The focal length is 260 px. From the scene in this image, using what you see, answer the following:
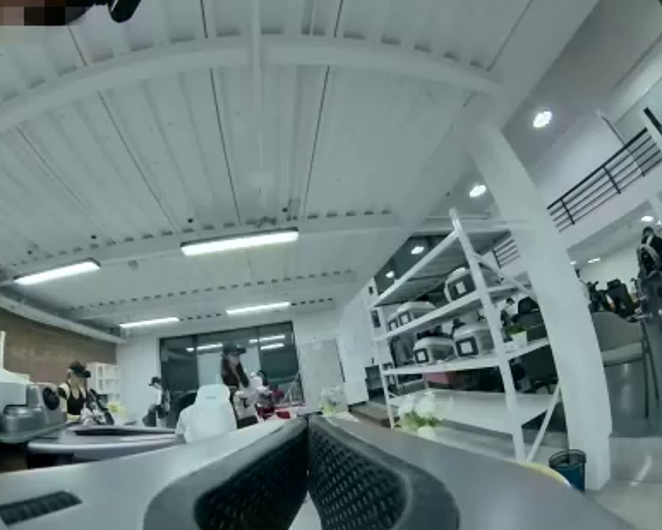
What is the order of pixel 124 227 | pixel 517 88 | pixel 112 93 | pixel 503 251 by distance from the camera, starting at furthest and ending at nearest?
pixel 503 251 > pixel 124 227 > pixel 517 88 > pixel 112 93

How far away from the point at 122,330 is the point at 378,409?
545.3 centimetres

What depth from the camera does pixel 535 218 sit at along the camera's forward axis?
59.78 inches

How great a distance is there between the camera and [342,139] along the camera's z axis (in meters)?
2.071

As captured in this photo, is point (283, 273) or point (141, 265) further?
point (283, 273)

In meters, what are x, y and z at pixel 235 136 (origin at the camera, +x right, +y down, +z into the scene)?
(-0.699, -0.980, 1.795)

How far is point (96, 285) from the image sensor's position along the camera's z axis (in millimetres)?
3186

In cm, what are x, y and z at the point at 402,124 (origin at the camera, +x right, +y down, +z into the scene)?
(59.4, -117.1, 202.3)

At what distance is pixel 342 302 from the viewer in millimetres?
5366

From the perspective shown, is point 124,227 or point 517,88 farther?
point 124,227

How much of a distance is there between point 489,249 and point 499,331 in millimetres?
992

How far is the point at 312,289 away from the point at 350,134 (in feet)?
10.221

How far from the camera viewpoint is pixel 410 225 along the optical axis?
10.371ft

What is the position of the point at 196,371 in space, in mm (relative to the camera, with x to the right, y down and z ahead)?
(-2739, 2136, 4599)

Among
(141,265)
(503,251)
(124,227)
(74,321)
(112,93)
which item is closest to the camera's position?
(112,93)

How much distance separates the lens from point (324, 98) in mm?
1684

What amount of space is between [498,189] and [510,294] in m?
0.797

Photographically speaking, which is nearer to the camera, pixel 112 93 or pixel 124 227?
pixel 112 93

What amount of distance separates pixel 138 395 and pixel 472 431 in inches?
236.46

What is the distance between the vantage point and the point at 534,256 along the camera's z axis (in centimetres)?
151.9

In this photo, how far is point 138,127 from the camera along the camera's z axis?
1450 millimetres

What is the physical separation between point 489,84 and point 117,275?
15.447ft

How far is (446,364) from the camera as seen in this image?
1.812 m
